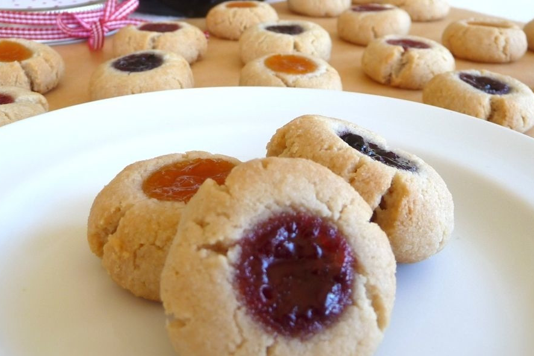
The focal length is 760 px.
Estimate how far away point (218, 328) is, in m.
0.17
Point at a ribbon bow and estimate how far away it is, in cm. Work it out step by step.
Pixel: (106, 21)
Opposite edges: (67, 35), (137, 2)
Span in pixels = sqrt((137 - 67)^2 + (35 - 2)^2) = 77 px
Real span: about 3.5 cm
Distance = focal length * real span / span in pixels = 760 * 3.5 / 77 = 34.5 cm
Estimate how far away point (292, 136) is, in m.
0.20
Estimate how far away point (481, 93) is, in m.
0.28
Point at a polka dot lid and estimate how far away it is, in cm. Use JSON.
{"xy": [43, 11], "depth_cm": 33.1}
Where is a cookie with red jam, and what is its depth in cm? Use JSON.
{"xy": [278, 281], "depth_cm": 17.0}
